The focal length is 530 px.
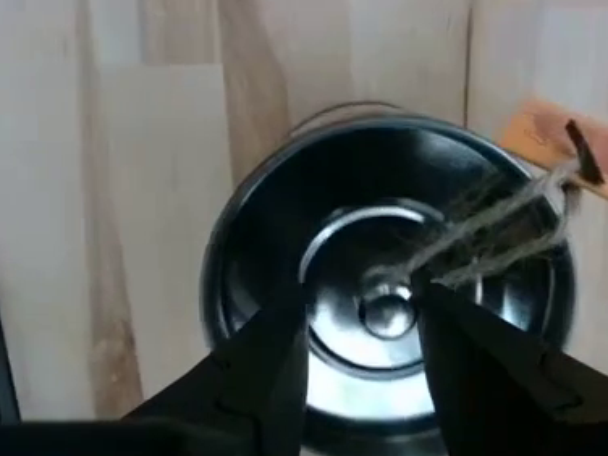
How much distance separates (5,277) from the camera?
0.648 feet

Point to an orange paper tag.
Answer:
(586, 160)

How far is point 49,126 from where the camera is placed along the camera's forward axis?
0.18 m

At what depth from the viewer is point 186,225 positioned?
189 mm

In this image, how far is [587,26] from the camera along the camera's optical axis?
0.532 ft

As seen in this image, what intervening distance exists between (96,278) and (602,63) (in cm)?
19.0

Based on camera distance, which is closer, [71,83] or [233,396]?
[233,396]

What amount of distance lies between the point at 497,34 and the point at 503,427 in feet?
0.44

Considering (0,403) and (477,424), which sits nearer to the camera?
(477,424)

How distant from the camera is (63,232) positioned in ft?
0.63

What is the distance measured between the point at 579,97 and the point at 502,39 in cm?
3.2

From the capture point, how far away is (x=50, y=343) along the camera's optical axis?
0.667 feet

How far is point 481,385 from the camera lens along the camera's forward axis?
2.98 inches

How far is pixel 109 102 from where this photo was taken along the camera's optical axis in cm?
18.0

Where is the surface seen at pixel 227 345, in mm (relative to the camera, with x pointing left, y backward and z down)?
(11, -77, 17)

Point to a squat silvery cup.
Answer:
(393,322)

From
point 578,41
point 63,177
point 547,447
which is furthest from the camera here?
point 63,177

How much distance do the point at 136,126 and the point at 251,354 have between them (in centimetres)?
13.0

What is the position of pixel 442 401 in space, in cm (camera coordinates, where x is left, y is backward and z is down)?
(-2.4, -9.2, 3.1)
